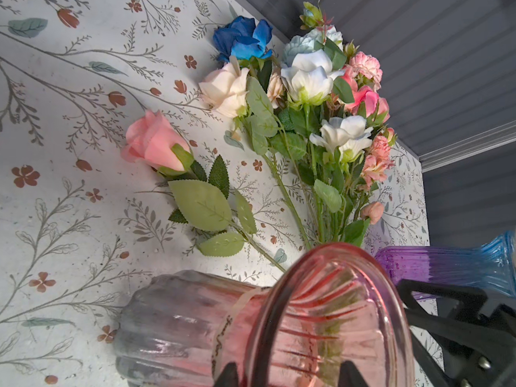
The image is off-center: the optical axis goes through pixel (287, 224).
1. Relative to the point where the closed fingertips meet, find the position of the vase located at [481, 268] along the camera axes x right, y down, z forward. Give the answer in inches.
(11.4, 0.2, 11.7)
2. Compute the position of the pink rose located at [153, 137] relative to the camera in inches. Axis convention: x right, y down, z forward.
(-4.7, -2.9, 9.1)
